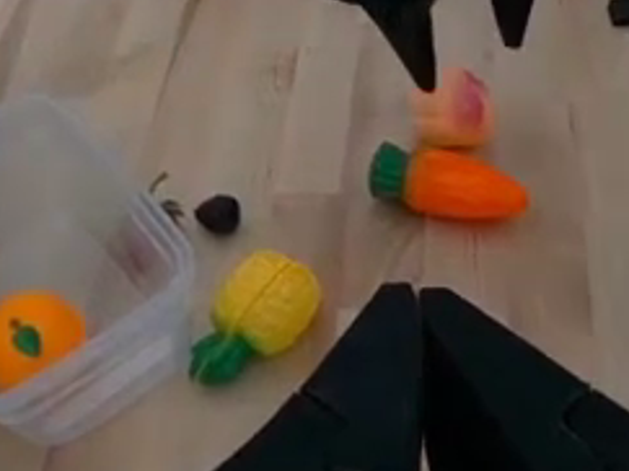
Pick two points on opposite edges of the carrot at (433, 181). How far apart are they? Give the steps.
Physical size ≈ 9.2 cm
Endpoints: (370, 171), (525, 197)
Size in pixels = √((525 − 370)² + (197 − 171)²) = 157 px
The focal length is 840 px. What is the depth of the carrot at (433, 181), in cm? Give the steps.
Depth = focal length × physical size ÷ size in pixels = 840 × 9.2 ÷ 157 = 49.2 cm
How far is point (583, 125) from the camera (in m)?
0.55
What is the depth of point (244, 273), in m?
0.44
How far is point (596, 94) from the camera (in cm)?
57.0
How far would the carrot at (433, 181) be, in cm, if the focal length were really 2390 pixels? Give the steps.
Depth = focal length × physical size ÷ size in pixels = 2390 × 9.2 ÷ 157 = 140.1 cm
